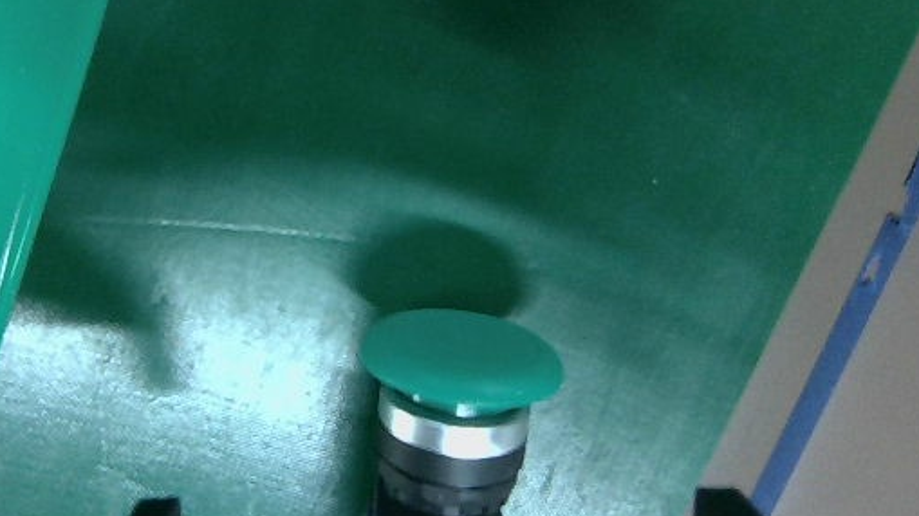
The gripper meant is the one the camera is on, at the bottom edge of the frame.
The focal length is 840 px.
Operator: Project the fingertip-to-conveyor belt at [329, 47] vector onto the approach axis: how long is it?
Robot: 0.8 cm
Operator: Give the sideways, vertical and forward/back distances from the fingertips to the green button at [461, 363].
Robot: Right 0.5 cm, up 2.9 cm, back 0.0 cm
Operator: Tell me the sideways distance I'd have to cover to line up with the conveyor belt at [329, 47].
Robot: Left 1.9 cm
